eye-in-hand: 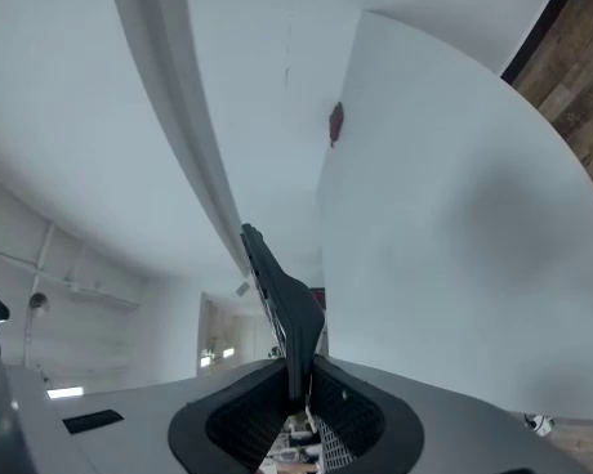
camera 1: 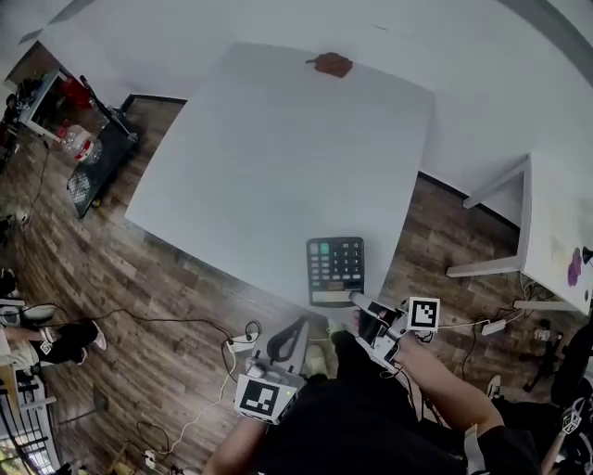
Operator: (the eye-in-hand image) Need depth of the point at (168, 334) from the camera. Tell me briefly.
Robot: 1.91 meters or so.
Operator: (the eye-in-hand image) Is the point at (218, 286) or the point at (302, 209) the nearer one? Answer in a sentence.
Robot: The point at (302, 209) is nearer the lens.
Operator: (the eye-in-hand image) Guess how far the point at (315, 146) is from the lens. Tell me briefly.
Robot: 0.95 meters or so.
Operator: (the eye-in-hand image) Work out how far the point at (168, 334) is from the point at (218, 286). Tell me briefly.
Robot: roughly 0.87 meters
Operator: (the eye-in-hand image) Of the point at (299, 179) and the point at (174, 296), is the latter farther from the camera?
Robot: Yes.
